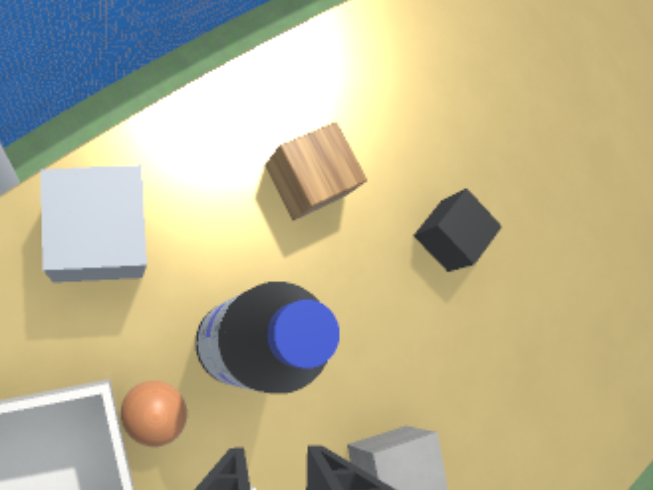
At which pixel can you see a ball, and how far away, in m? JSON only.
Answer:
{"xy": [153, 413], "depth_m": 0.363}

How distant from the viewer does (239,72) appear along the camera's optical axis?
0.465 meters

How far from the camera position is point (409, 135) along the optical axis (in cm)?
50.2

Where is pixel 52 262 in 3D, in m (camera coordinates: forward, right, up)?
(0.341, -0.156, -0.009)

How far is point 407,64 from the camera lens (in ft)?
1.689

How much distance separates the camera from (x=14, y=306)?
384 millimetres

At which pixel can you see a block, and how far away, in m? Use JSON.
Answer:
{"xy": [94, 223], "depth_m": 0.353}

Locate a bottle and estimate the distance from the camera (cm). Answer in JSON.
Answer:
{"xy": [255, 336], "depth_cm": 29.6}

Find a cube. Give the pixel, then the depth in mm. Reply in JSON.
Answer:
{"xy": [405, 463], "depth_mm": 403}

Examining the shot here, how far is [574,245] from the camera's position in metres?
0.539

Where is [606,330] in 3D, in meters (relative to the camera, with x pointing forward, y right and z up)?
(0.537, 0.254, -0.072)

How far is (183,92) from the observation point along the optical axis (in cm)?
44.9

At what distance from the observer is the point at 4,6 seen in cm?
72.9

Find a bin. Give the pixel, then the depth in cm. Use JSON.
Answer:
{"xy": [14, 485], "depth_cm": 36.1}

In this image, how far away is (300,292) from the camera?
0.320m
